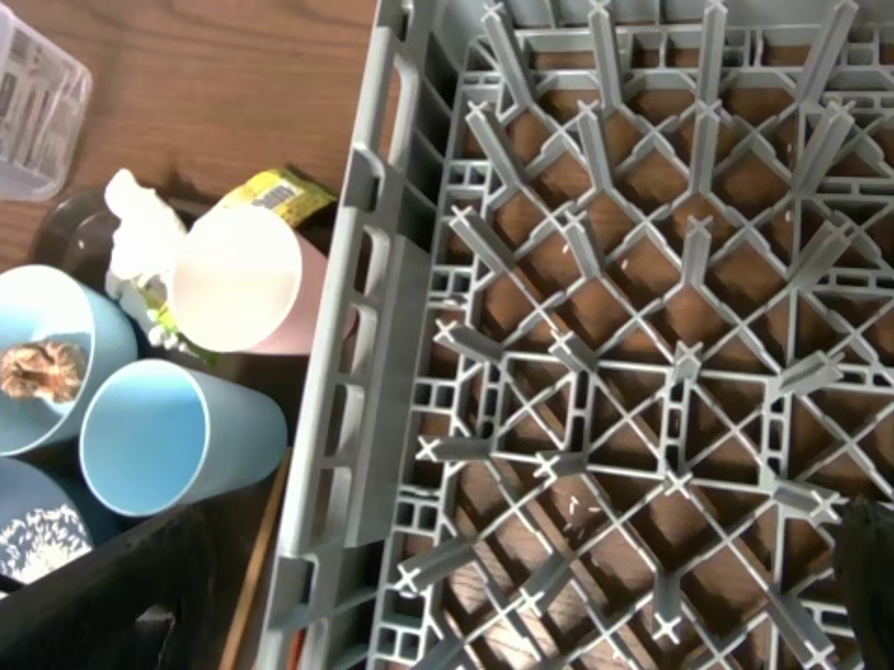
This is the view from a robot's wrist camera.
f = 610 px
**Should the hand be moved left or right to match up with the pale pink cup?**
Left.

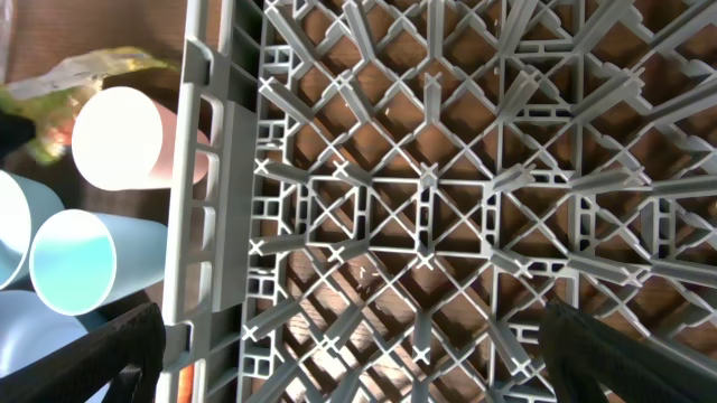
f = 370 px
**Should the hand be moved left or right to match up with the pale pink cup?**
Left.

